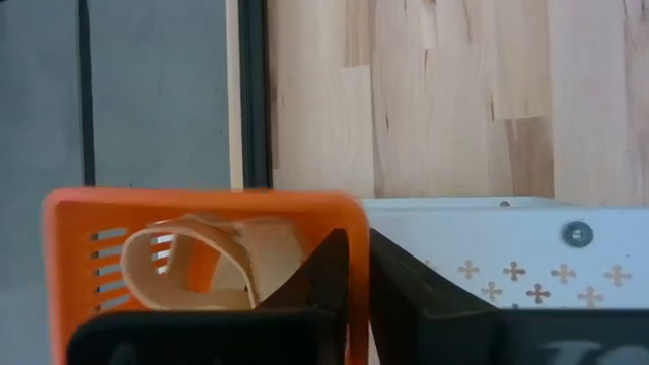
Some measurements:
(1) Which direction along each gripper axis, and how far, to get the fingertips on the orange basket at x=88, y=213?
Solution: Approximately 104 millimetres left, 1 millimetre up and 20 millimetres forward.
